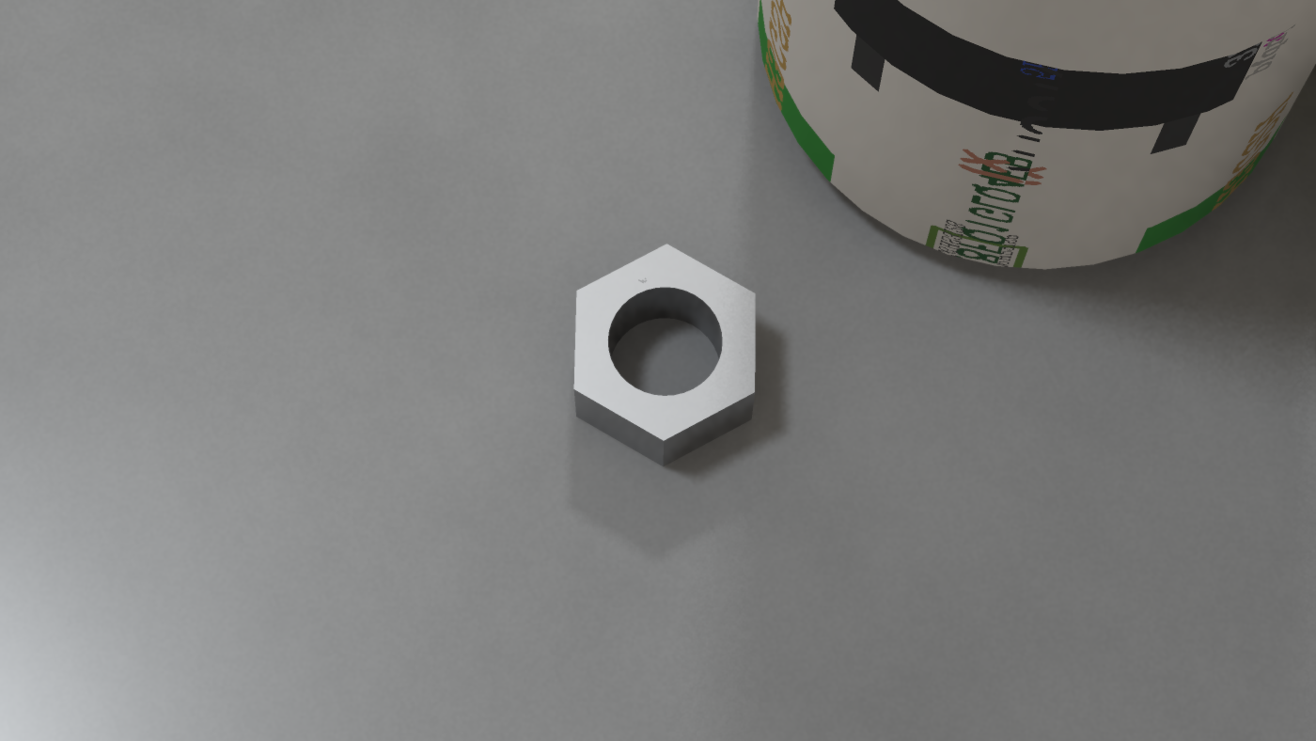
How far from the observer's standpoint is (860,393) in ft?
1.324

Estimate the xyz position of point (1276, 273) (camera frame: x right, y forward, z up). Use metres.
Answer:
(0.092, 0.410, 0.014)

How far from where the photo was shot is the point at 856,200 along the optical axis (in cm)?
40.5

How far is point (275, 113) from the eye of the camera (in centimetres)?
41.7

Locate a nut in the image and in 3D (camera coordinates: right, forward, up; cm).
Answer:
[669, 297], at (0.2, 39.8, 1.1)

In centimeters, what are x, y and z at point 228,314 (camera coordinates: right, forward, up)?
(-6.4, 40.7, 0.8)

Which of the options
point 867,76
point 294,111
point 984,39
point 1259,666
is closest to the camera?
point 984,39

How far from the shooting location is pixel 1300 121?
0.417m

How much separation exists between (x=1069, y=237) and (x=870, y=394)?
0.123 ft

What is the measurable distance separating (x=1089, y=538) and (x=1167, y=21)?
9.8 centimetres

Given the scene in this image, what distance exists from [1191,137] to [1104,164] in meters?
0.012

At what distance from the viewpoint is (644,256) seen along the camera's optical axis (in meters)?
0.396

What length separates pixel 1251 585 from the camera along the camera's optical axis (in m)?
0.395

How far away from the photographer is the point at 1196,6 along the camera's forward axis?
1.050 ft

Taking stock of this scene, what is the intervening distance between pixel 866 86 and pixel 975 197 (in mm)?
25

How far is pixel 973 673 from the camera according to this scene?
39.1cm

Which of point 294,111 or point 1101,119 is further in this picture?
point 294,111
